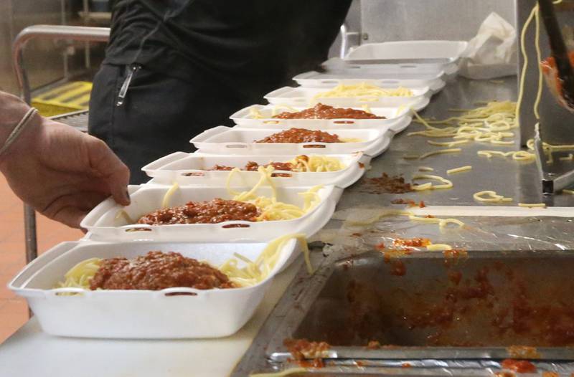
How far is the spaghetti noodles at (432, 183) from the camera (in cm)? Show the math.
Endpoints: (411, 186), (452, 183)
True size ≈ 10.0 cm
Apparent size = √((452 − 411)² + (186 − 183)²) = 41 px
Focal length ≈ 830 px
Distance from the camera = focal length × true size ÷ apparent size = 830 × 10.0 ÷ 41 = 202.4 cm
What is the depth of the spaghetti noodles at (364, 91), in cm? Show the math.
Endpoints: (315, 95), (413, 92)
True size ≈ 34.4 cm
Apparent size = √((413 − 315)² + (95 − 92)²) = 98 px
Distance from the camera = focal length × true size ÷ apparent size = 830 × 34.4 ÷ 98 = 291.3 cm
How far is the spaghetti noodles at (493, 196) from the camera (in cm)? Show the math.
Endpoints: (473, 197), (512, 199)
True size ≈ 9.1 cm
Apparent size = √((512 − 473)² + (199 − 197)²) = 39 px
Distance from the camera = focal length × true size ÷ apparent size = 830 × 9.1 ÷ 39 = 193.7 cm
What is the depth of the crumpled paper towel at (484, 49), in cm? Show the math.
Endpoints: (491, 12), (491, 78)
True size ≈ 30.9 cm
Apparent size = 78 − 12 = 66 px
Distance from the camera = focal length × true size ÷ apparent size = 830 × 30.9 ÷ 66 = 388.6 cm
